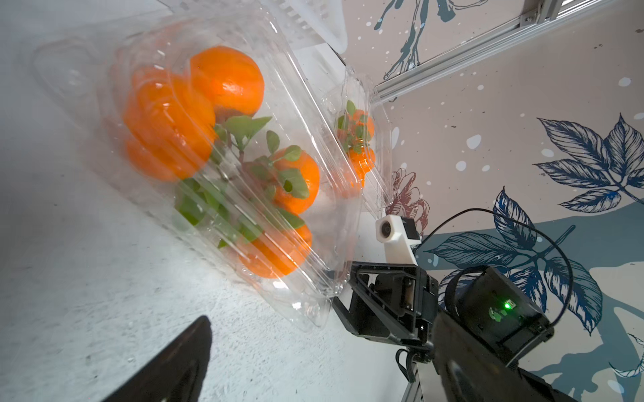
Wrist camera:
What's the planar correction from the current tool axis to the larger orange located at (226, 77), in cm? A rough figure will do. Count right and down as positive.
(-7, -9)
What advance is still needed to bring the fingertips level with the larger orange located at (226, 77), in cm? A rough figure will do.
12
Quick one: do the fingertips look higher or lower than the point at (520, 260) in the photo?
lower
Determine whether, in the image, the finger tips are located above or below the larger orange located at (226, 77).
below
